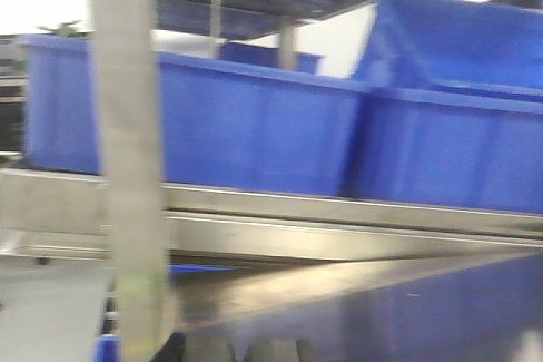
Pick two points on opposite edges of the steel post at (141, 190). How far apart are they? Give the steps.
Actual size ≈ 5.6 cm
Opposite edges: (107, 193), (162, 189)
Size in the image = √((162 − 107)² + (193 − 189)²) = 55 px
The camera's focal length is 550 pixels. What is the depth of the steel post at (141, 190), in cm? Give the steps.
Distance from the camera = focal length × actual size ÷ size in the image = 550 × 5.6 ÷ 55 = 56.0 cm
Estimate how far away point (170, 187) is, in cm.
66.5
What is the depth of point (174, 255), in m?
0.659
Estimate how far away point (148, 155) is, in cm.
55.1
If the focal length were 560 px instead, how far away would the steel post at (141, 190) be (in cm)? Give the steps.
Distance from the camera = focal length × actual size ÷ size in the image = 560 × 5.6 ÷ 55 = 57.0 cm
